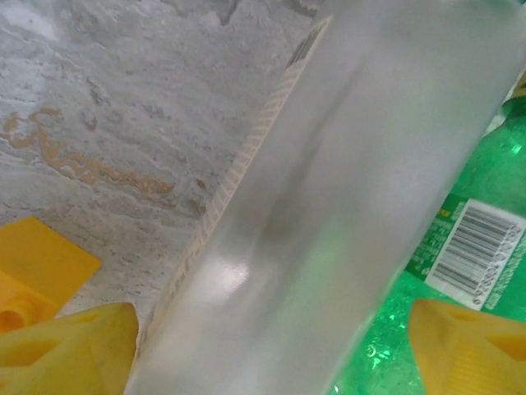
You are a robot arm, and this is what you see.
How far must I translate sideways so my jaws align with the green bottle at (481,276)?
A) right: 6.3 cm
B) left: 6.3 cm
A)
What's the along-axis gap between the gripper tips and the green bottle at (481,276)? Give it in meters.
0.009 m
